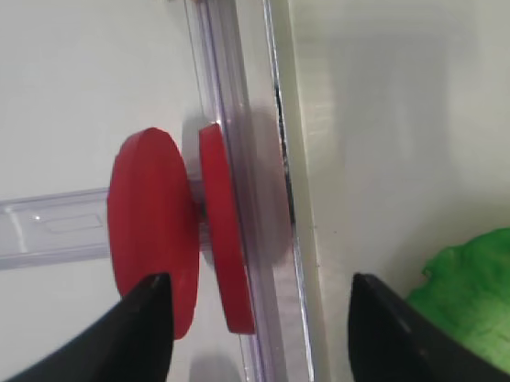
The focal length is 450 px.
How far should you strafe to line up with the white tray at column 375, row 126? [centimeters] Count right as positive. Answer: +5.4
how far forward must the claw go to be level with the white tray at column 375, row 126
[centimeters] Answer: 10.0
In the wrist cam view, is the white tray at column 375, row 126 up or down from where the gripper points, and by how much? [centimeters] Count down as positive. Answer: -2.1
